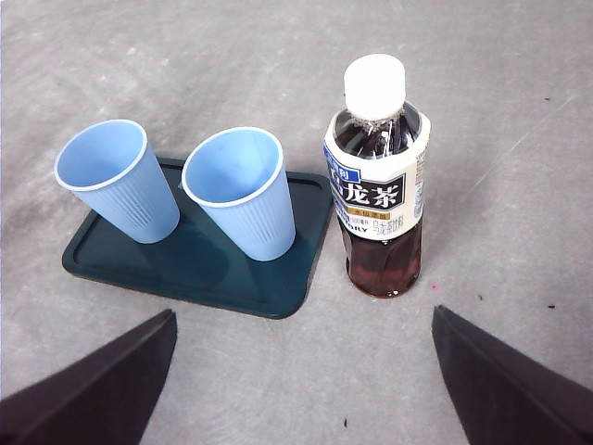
Could you estimate how far the surface at (449,58) is from the camera? Round it. approx. 52cm
camera to the surface at (118,126) distance pls
Round it. approx. 39cm
Determine whether the surface at (101,412) is positioned at a distance of less than 20cm from the camera. Reply YES or NO. YES
Find the real distance, not the image one, between the surface at (251,76) and the surface at (535,179). Round it. approx. 37cm
How far is the surface at (535,179) from me, looking through this camera? Round it. approx. 40cm
Estimate depth: the surface at (172,345). Round it. approx. 12cm
